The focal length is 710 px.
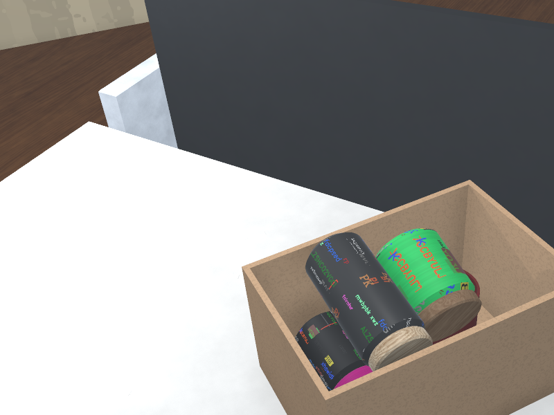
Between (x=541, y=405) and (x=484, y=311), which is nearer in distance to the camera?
(x=541, y=405)

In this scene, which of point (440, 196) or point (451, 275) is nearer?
point (451, 275)

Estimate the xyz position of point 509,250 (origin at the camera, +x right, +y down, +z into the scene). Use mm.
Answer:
(268, 50, 820)

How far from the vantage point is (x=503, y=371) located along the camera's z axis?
73.7 centimetres

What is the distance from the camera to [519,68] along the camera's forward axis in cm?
108.6

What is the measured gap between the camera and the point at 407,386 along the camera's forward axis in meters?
0.677

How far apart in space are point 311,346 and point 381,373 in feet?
0.543

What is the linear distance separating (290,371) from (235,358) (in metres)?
0.184

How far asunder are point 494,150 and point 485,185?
77 mm

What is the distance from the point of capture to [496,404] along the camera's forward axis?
0.770m

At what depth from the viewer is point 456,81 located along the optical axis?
3.812 ft

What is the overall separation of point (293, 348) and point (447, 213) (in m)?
0.295

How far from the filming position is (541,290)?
78.6 cm

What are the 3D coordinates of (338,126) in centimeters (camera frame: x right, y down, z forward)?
(11.9, -15.4, 136.2)

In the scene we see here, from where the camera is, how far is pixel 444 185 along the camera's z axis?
4.262 ft

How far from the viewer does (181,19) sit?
1.434 meters

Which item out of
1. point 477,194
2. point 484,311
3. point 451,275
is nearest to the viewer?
point 451,275

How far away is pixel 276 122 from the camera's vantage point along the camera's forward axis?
1.450 metres

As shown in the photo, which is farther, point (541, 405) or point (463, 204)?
point (463, 204)

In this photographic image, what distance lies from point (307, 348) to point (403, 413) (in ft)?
0.485

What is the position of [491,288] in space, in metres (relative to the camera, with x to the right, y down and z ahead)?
(0.267, 0.101, 0.886)

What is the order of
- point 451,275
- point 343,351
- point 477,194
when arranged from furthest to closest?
1. point 477,194
2. point 343,351
3. point 451,275

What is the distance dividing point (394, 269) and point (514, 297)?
0.190 meters
